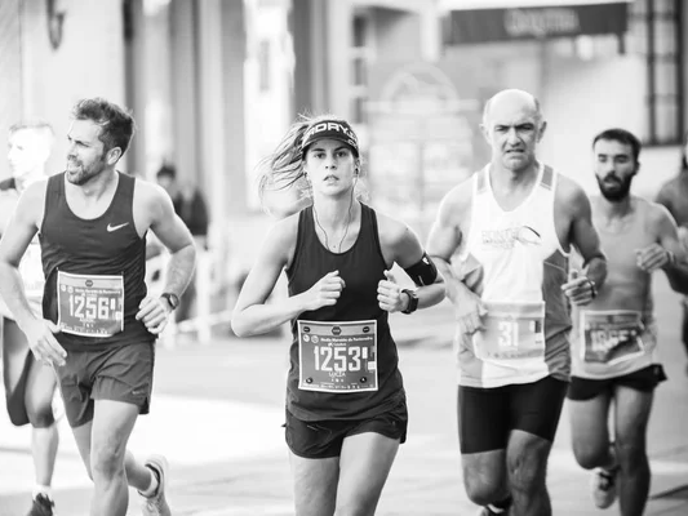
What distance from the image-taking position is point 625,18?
131 feet

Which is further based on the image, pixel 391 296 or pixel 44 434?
pixel 44 434

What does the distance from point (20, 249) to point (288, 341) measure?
21737 mm

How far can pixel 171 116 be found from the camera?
4334 centimetres

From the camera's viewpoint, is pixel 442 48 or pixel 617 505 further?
pixel 442 48

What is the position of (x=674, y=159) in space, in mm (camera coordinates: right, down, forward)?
(6865, -2052, 66140)

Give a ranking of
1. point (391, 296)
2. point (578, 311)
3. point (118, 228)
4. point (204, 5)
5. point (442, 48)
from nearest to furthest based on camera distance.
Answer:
1. point (391, 296)
2. point (118, 228)
3. point (578, 311)
4. point (204, 5)
5. point (442, 48)

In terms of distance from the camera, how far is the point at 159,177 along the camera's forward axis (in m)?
35.6

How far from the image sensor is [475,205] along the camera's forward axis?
13.1 meters

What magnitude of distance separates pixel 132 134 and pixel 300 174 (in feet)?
5.19

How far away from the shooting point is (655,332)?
1508 cm

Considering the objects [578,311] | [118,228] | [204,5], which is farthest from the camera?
[204,5]

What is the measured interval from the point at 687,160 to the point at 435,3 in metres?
35.0

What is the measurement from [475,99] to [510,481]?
22.7 meters

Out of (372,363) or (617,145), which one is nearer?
(372,363)

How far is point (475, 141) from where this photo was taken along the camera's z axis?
116 feet

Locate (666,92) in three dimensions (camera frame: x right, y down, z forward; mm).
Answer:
(6932, -3563, 68391)

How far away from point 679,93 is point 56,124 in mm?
37792

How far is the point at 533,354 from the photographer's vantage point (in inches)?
504

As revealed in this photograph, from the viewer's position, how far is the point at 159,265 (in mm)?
34121

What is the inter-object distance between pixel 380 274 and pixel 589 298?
2.29 m

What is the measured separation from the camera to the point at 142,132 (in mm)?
41869

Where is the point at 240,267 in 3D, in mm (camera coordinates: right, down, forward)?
(-1408, 132, 43403)
